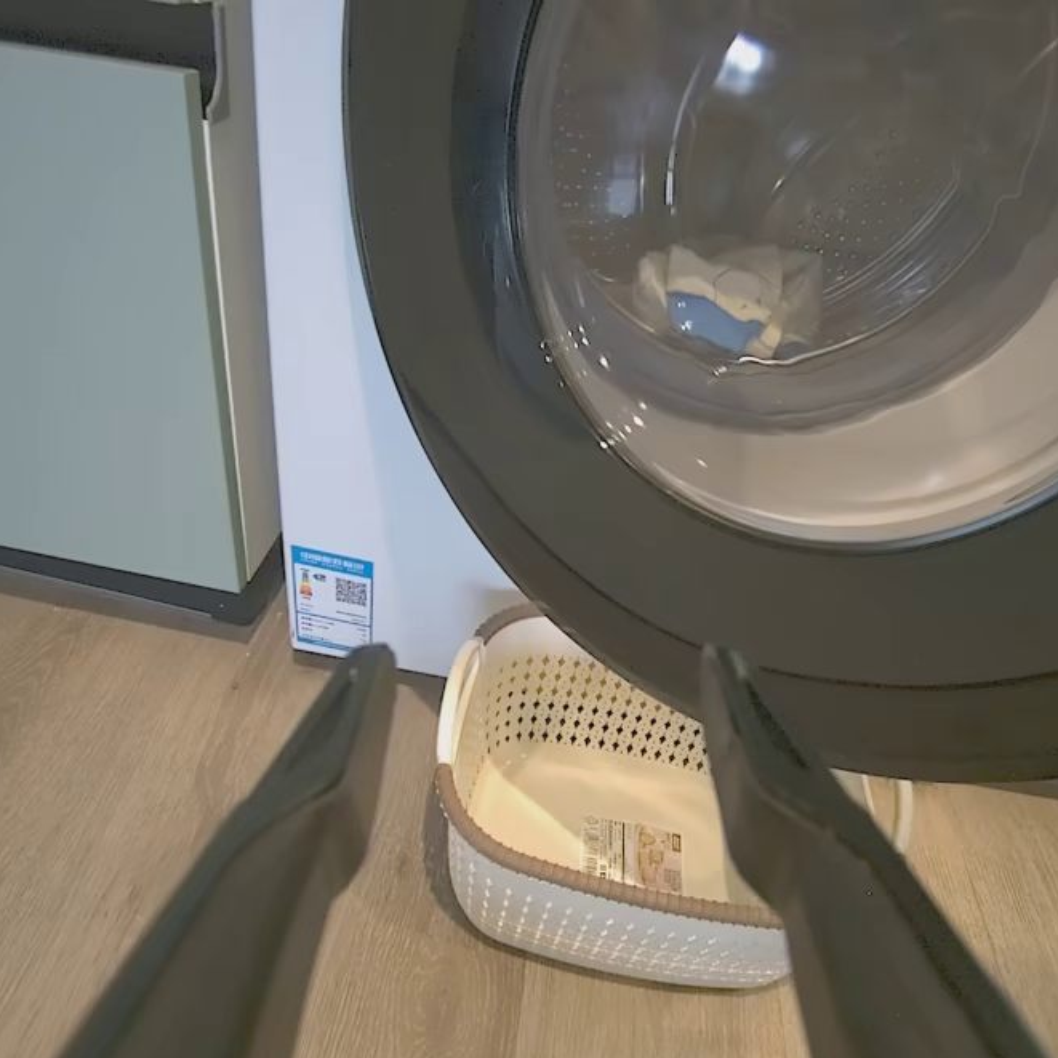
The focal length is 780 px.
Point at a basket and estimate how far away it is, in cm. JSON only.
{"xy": [593, 754], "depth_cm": 64.7}
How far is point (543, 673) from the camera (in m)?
0.610
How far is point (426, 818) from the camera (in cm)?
59.5
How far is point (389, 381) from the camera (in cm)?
49.8
